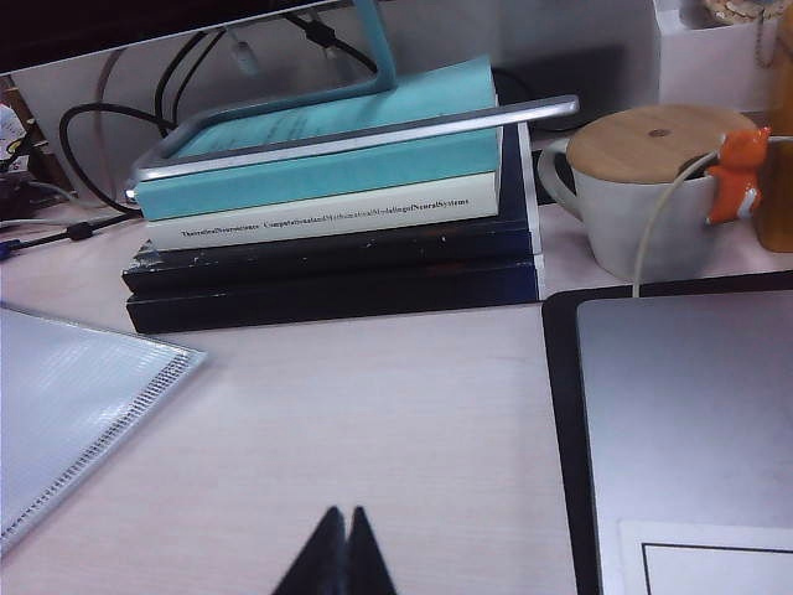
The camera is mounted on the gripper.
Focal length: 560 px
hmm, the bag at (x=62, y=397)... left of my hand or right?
left

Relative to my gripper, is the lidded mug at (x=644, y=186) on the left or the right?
right

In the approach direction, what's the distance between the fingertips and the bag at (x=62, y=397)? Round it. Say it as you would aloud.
twenty-one centimetres

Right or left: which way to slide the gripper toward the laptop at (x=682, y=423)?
right

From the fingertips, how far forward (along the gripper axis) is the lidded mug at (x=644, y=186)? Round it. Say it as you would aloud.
twenty-three centimetres

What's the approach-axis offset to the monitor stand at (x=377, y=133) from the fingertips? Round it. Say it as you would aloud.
thirty-one centimetres

